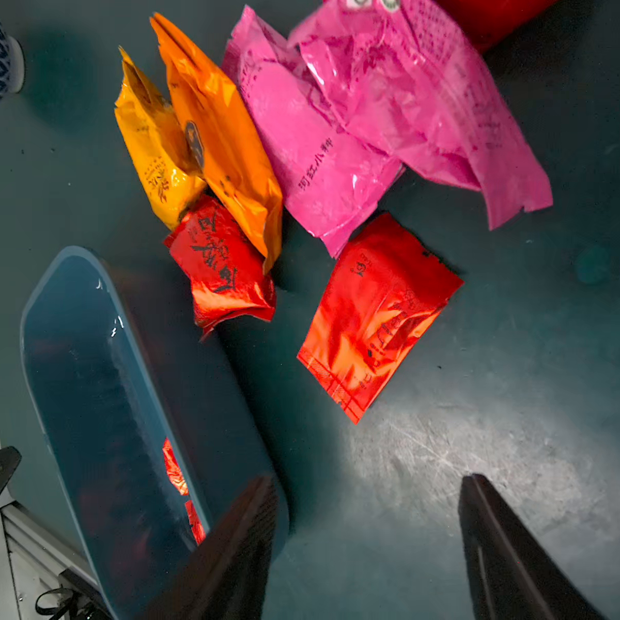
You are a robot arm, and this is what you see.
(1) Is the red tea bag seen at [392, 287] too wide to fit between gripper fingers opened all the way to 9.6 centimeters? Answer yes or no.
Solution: No.
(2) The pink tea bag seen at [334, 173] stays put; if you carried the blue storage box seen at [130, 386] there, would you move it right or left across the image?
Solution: right
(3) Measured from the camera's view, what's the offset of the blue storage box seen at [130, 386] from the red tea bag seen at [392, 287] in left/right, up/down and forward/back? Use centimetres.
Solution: 22.9 left, then 7.9 down, then 16.3 forward
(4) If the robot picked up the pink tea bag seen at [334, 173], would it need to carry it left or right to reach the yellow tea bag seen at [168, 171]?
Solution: left
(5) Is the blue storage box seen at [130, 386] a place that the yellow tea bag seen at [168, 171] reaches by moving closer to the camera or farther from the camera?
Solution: farther
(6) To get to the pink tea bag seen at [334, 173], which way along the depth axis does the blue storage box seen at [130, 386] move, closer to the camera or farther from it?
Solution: closer
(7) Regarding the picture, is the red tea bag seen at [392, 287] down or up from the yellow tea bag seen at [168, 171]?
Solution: down
